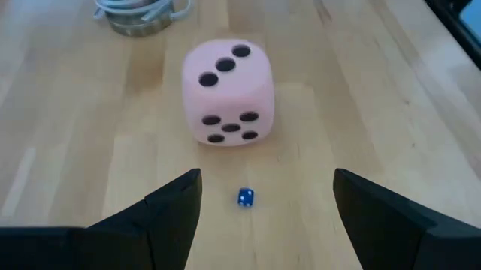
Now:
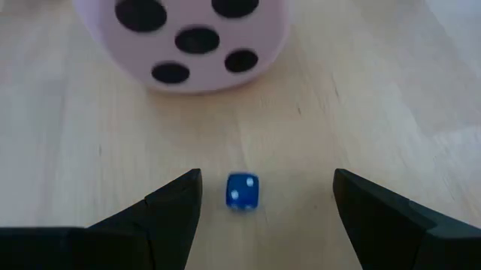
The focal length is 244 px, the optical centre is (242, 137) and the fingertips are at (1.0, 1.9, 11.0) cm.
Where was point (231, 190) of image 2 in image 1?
[240, 196]
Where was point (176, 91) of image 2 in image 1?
[217, 147]
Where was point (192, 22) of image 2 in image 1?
[230, 122]
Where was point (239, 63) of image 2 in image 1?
[248, 136]
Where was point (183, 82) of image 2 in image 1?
[220, 142]
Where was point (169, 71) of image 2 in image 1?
[215, 138]
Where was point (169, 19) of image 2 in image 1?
[221, 121]
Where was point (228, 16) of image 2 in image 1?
[244, 120]
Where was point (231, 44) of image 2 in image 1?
[245, 129]
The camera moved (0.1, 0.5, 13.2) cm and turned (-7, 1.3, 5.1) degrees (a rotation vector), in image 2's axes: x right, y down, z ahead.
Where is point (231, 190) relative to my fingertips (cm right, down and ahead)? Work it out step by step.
In image 1: (240, 196)
Lens distortion: small, but the point shifts too little to triangulate reliably
Estimated depth ≈ 11.0 cm
Right of the camera = (x - centre x) × depth / focal length = (231 - 242) × 11.0 / 244 = -0.5 cm
Down from the camera = (y - centre y) × depth / focal length = (190 - 137) × 11.0 / 244 = 2.4 cm
Offset = (right, down, depth) - fingertips = (-0.5, 2.4, 11.0) - (1.0, 1.9, 11.0) = (-1.5, 0.5, 0.0) cm
Would closing now pinch that exact spot? yes
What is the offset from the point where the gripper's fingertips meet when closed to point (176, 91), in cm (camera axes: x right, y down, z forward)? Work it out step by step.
In image 1: (217, 147)
Lens distortion: small
With the camera's turn undone = (217, 147) rotated by (7, -1.3, -5.1) degrees = (211, 120)
Disparity in x = 211 - 176 = 35 px
Pixels from centre = 211 - 242 = -31 px
Depth = (focal length × move right - pixels from centre × move ahead) / disparity = (244 × 0.1 - (-31) × 13.2) / 35 = (24.4 - (-409.2)) / 35 = 433.6 / 35 = 12.4 cm
Right of the camera = (x - centre x) × depth / focal length = (176 - 242) × 12.4 / 244 = -3.4 cm
Down from the camera = (y - centre y) × depth / focal length = (91 - 137) × 12.4 / 244 = -2.3 cm
Offset = (right, down, depth) - fingertips = (-3.4, -2.3, 12.4) - (1.0, 1.9, 11.0) = (-4.4, -4.2, 1.4) cm
Would closing now pinch that exact spot? no
